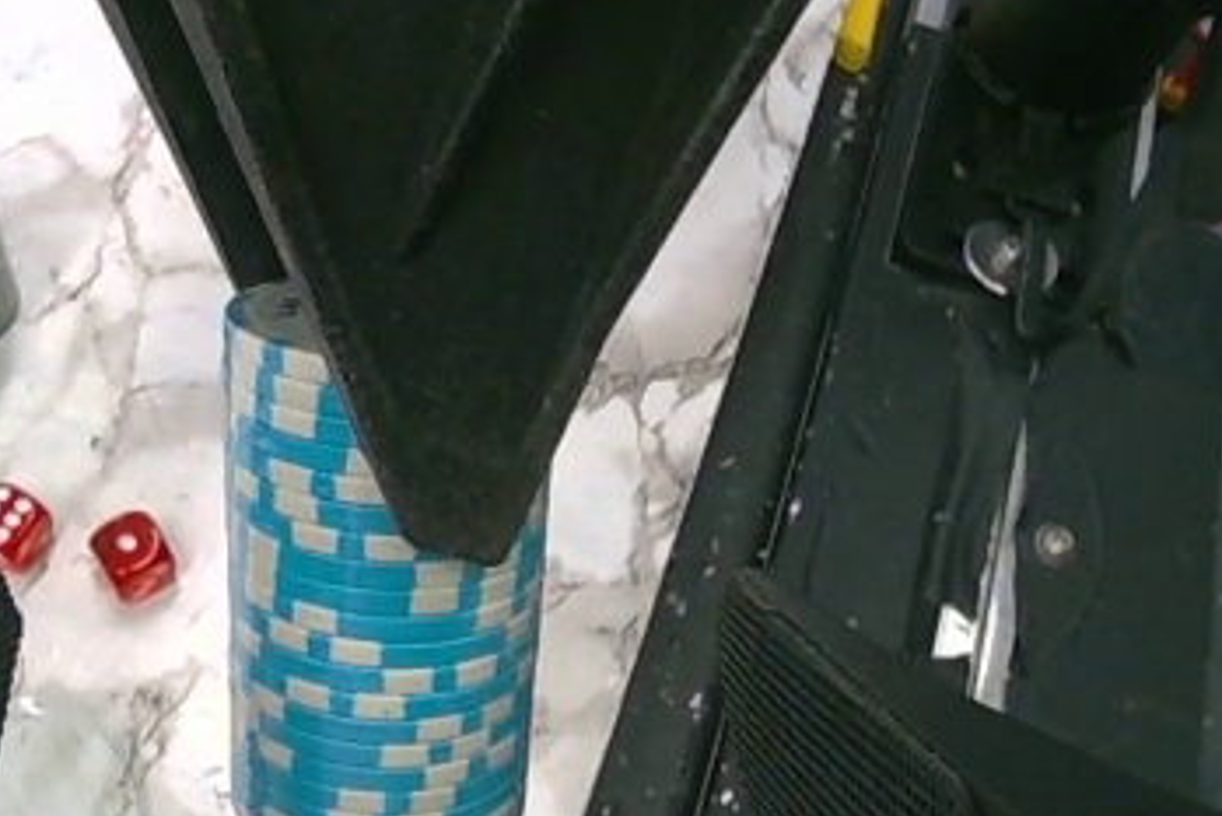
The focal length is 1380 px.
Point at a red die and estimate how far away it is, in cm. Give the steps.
Position in the image: (127, 544)
Opposite edges: (116, 520), (154, 595)
Size in the image = √((154 − 116)² + (595 − 520)²) = 84 px
Real size ≈ 2.2 cm
Distance = focal length × real size ÷ size in the image = 1380 × 2.2 ÷ 84 = 36.1 cm
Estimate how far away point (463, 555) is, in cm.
14.9
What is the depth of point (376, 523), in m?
0.152
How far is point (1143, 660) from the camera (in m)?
0.377
